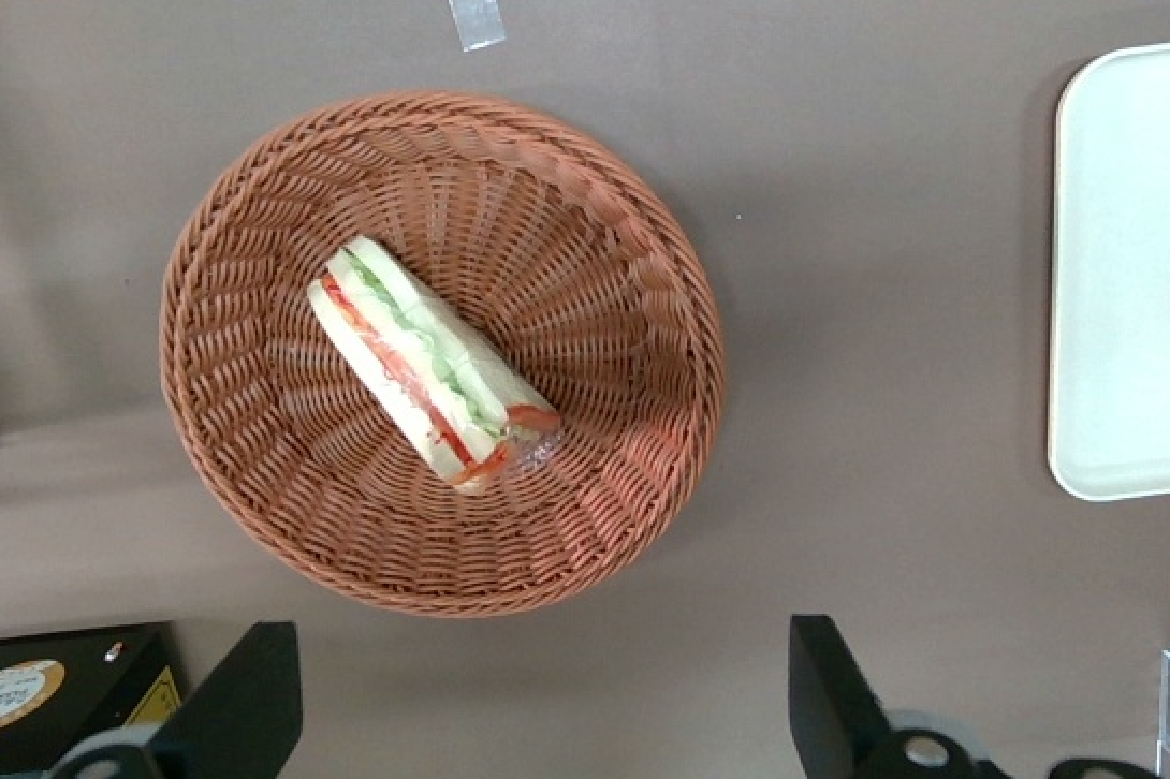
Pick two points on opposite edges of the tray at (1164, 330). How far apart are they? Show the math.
Physical span ≈ 26.3 cm
Opposite edges: (1164, 46), (1164, 492)
Span in the image = 492 - 46 = 446 px
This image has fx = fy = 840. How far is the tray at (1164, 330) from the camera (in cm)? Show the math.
Distance from the camera = focal length * physical span / span in the image = 840 * 26.3 / 446 = 49.5 cm
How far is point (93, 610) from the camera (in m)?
0.552
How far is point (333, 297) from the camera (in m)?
0.432
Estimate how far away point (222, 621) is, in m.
0.552
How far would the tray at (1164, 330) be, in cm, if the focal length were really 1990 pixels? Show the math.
Distance from the camera = focal length * physical span / span in the image = 1990 * 26.3 / 446 = 117.3 cm
